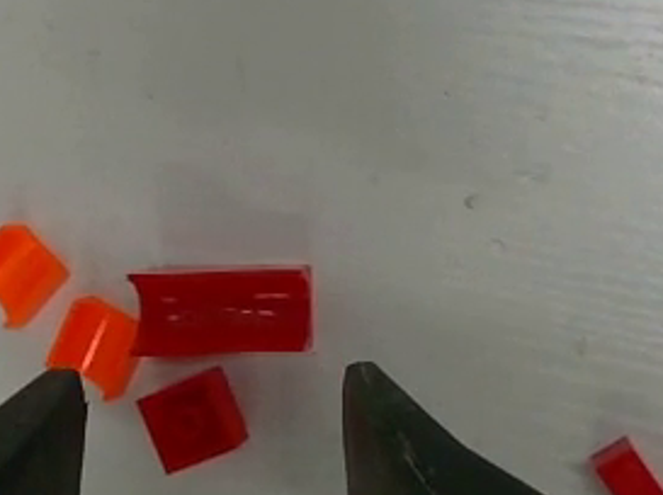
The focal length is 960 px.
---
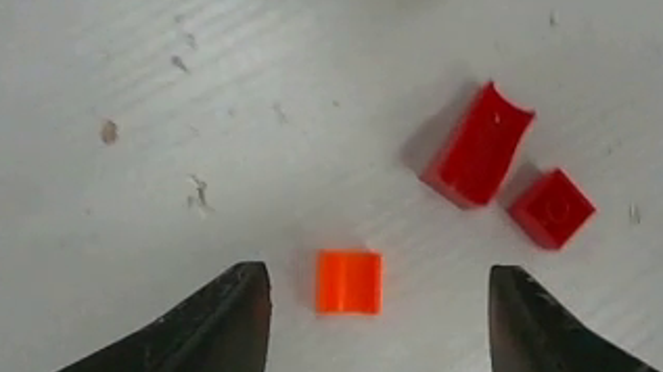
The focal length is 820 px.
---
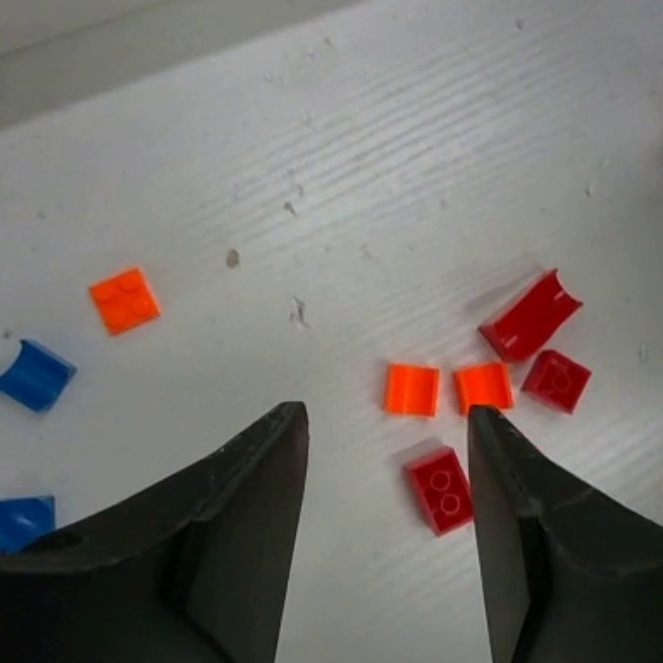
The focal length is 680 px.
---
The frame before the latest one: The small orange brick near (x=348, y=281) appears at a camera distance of twenty-one centimetres.
